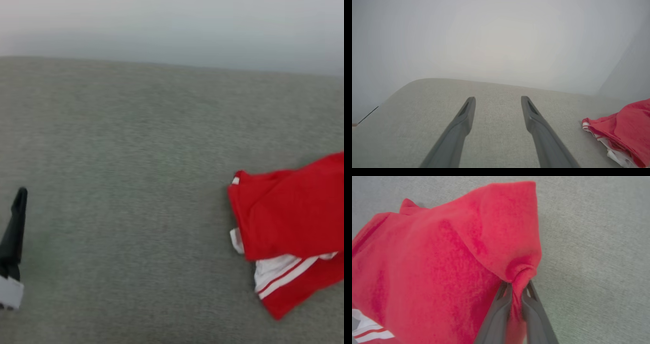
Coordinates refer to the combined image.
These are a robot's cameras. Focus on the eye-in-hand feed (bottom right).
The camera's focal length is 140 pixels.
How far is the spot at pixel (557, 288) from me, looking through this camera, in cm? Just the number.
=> 16.6
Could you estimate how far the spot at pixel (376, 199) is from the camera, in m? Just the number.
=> 0.228
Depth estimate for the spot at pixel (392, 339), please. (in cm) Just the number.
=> 15.7
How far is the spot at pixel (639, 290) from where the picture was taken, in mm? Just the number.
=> 157
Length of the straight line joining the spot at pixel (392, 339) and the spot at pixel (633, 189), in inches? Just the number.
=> 14.7
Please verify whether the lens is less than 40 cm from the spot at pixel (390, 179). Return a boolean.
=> true
